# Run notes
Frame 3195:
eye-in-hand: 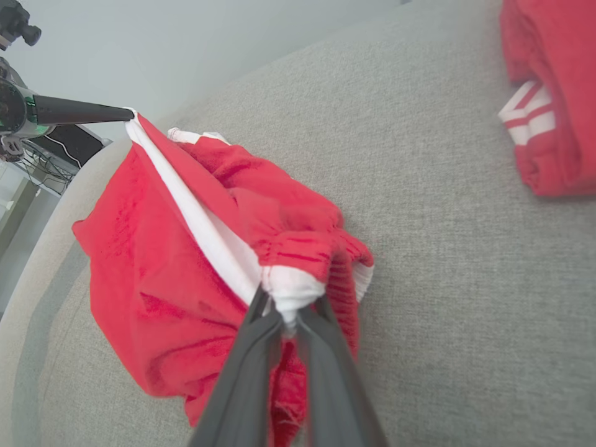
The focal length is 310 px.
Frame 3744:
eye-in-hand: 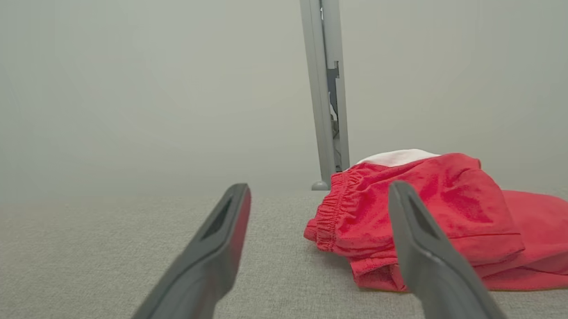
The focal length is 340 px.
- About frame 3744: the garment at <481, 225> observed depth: 24.6 centimetres
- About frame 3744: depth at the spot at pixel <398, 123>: 69.5 centimetres
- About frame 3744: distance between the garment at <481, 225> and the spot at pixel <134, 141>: 76.9 centimetres
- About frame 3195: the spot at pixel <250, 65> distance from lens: 63.8 centimetres
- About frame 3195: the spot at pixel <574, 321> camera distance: 10.2 centimetres
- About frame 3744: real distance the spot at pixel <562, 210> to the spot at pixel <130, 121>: 80.7 centimetres
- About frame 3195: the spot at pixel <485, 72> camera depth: 17.2 centimetres
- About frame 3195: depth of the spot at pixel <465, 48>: 19.0 centimetres
